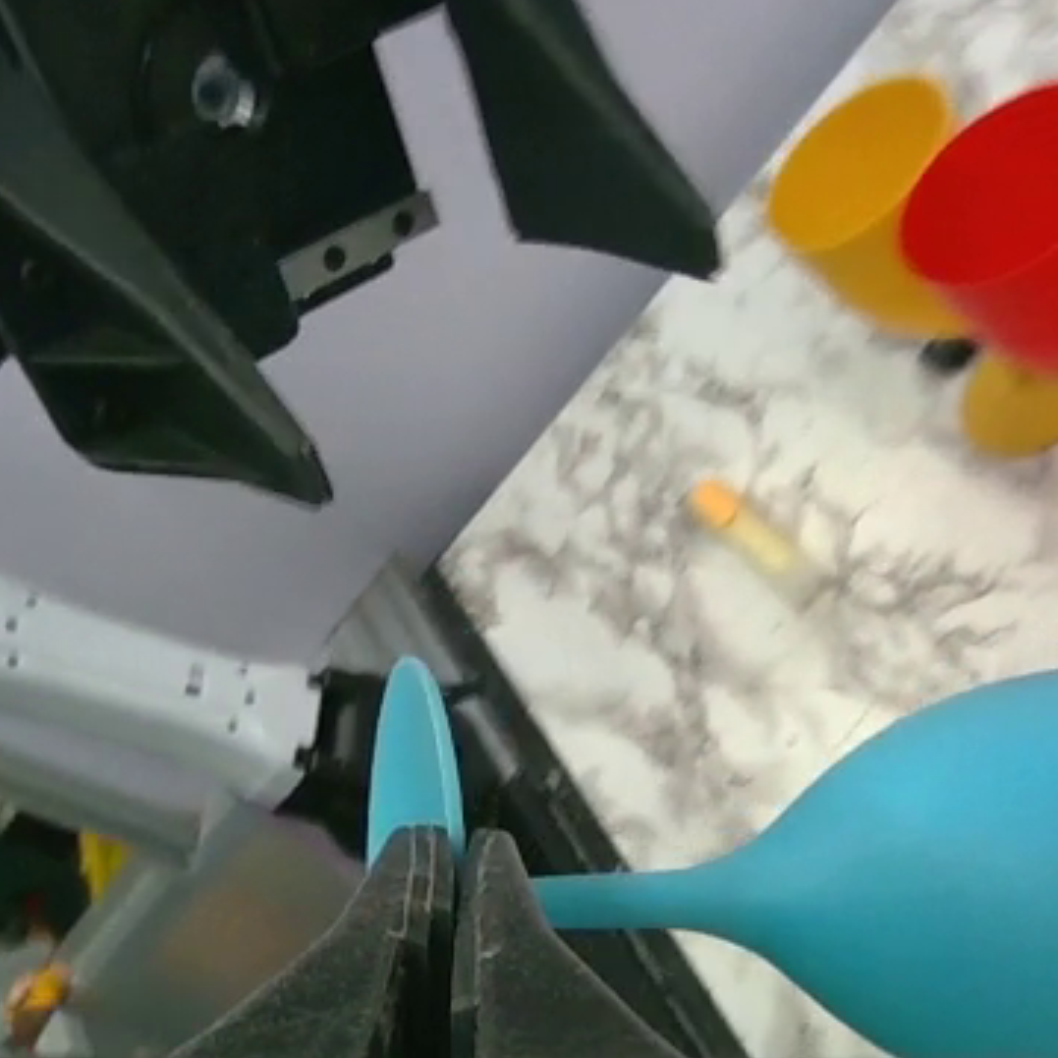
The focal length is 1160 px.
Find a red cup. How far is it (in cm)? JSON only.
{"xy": [1006, 204], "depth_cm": 43.6}
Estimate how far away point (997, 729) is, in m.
0.180
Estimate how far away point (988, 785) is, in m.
0.173
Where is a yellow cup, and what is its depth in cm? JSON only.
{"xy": [835, 207], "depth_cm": 50.6}
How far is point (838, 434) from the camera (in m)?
0.639
